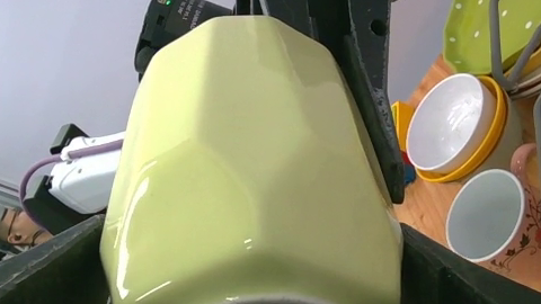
- Assuming camera axes x right, y down, z forward, what's the position vector of the mug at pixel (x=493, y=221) with respect to the gripper fingertips, in mm?
= (196, 27, 257)
